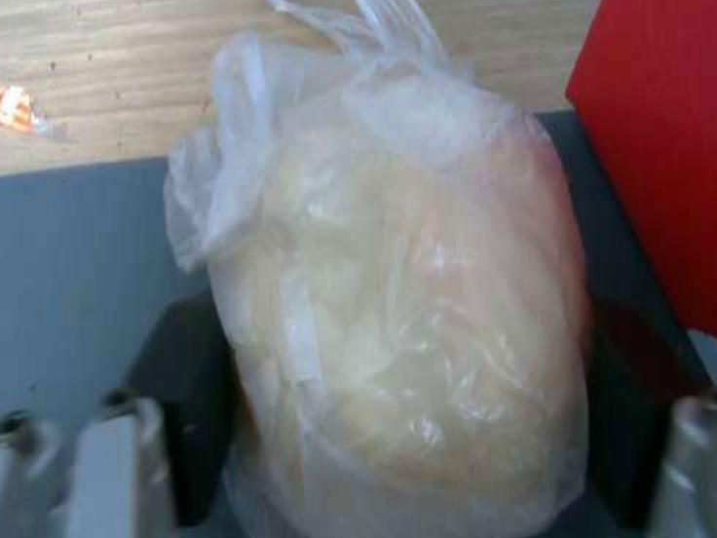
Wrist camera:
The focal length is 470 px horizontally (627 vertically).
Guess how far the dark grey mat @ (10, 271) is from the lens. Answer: Around 135 mm.
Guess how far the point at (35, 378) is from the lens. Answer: Around 121 mm.
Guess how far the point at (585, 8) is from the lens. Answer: Around 183 mm.
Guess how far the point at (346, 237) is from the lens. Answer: Around 88 mm.
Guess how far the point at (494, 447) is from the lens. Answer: Around 82 mm.
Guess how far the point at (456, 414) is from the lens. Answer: Around 81 mm.
